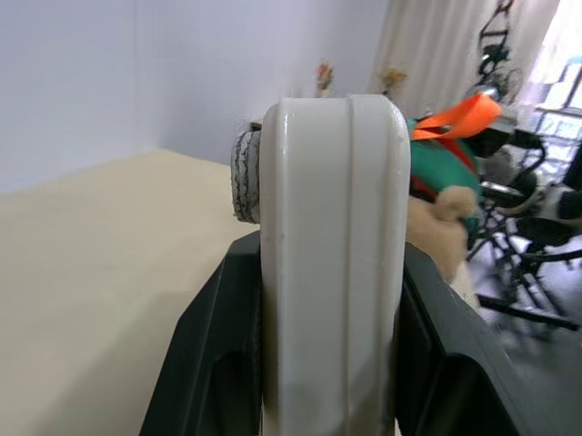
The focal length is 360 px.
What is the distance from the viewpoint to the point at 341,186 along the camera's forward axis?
64mm

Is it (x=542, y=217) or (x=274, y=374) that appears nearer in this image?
(x=274, y=374)

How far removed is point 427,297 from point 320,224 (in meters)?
0.022

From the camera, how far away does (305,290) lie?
2.51 inches

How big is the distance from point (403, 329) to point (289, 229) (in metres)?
0.027

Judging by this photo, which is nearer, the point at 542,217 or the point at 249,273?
the point at 249,273

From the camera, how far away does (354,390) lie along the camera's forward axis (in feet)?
0.212

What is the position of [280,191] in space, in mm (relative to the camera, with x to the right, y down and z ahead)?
(-2, -5, 64)

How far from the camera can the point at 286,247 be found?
6.4 centimetres

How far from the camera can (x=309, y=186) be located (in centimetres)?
6.4

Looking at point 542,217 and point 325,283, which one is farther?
point 542,217

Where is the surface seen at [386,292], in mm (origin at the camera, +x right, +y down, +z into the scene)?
(17, 13, 64)

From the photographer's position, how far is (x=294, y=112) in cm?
6.6

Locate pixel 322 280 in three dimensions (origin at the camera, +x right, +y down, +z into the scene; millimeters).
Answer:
(6, 11, 64)

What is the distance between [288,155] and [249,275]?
0.024 metres

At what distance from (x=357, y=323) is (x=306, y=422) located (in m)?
0.021

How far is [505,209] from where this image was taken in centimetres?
40.4

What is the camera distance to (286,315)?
0.064 m

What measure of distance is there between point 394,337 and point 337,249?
0.063ft

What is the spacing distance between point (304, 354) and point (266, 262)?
0.058 feet

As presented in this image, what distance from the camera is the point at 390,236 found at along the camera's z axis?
0.063 metres
